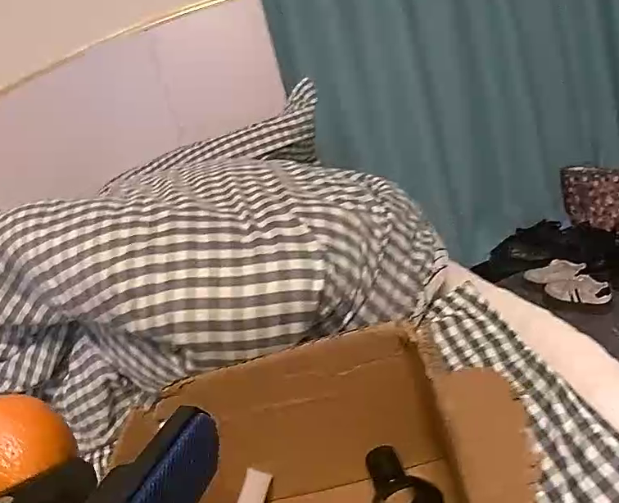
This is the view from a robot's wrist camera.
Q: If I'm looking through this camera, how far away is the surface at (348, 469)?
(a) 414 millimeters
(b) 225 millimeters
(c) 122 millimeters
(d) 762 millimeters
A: a
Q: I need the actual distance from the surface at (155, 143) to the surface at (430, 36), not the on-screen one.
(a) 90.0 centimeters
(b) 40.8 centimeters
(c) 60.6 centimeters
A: a
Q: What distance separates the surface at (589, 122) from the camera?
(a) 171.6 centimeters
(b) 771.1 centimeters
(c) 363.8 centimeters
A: a
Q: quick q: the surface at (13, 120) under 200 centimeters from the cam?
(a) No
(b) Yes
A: b
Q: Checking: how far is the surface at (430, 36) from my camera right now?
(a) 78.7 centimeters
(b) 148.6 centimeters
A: b
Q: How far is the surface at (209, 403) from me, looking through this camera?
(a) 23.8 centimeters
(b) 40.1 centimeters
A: b
